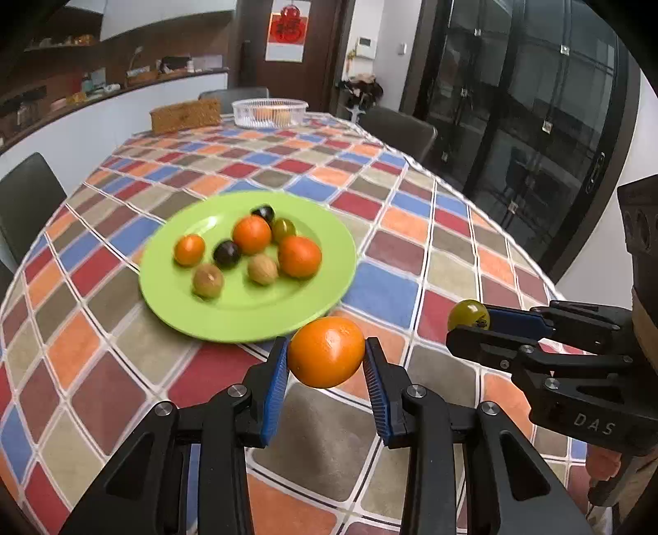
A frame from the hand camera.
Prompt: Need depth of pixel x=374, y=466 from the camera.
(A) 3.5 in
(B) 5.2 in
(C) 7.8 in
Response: (B)

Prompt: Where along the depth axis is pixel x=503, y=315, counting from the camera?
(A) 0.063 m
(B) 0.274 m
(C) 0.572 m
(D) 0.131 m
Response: (D)

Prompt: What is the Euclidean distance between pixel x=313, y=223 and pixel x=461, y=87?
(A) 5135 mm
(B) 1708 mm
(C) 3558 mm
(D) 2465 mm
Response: (B)

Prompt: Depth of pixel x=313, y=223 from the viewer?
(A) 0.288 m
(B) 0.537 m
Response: (A)

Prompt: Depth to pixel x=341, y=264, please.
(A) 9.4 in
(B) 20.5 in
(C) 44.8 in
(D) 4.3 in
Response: (A)

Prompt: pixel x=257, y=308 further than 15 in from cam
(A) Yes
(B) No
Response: (B)

